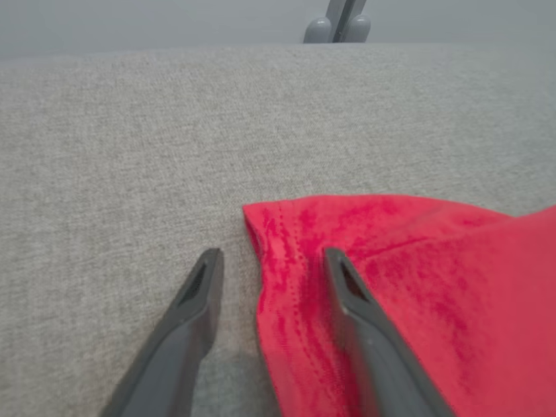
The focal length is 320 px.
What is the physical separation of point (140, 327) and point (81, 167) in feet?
0.23

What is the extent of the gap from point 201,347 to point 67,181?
84 mm

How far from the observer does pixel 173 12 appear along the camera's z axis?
413mm

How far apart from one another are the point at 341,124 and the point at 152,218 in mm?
104

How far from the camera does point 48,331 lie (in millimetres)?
88

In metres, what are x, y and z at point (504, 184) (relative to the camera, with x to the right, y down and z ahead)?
(0.117, -0.013, 0.164)

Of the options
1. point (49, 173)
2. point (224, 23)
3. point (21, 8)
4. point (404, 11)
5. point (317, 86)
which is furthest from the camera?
point (404, 11)

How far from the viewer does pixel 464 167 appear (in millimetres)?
167

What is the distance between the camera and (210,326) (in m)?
0.09

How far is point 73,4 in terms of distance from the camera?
0.37m

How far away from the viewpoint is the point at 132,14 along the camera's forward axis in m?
0.40

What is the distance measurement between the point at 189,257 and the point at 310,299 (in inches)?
1.69

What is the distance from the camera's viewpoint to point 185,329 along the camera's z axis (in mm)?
74

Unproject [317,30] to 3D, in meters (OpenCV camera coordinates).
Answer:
(0.060, -0.267, 0.501)

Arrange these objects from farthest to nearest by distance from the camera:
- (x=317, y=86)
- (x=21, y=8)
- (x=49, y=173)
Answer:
(x=21, y=8) > (x=317, y=86) > (x=49, y=173)

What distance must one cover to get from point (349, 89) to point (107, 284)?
0.16m

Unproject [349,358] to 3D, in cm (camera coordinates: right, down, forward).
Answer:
(1.9, 4.0, 8.2)

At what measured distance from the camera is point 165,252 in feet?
0.36

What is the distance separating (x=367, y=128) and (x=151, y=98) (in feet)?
0.35

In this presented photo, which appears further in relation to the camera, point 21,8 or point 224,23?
point 224,23

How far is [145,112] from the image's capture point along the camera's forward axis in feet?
0.49

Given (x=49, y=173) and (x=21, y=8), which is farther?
(x=21, y=8)

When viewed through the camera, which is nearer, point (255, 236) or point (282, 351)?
point (282, 351)
